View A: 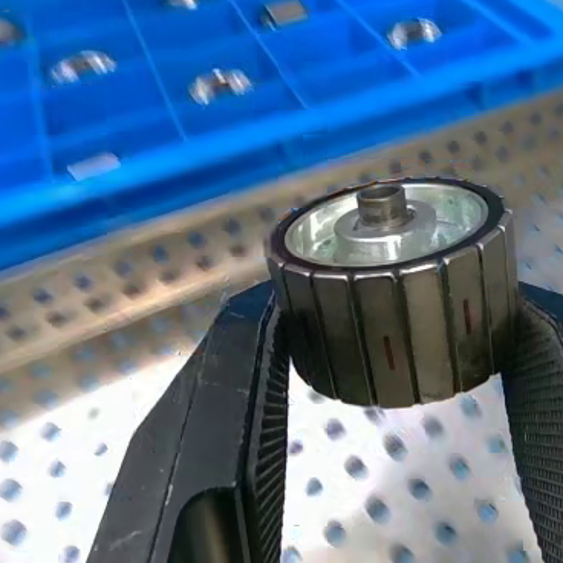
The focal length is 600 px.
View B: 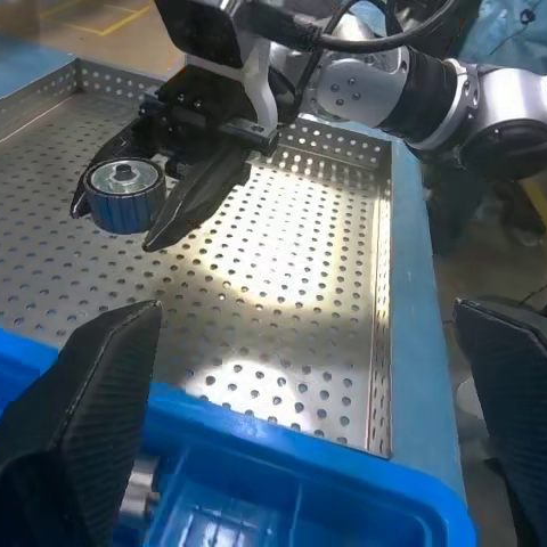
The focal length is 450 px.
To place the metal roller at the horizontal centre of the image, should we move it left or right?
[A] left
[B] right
[B] right
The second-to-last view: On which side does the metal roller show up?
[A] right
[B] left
[A] right
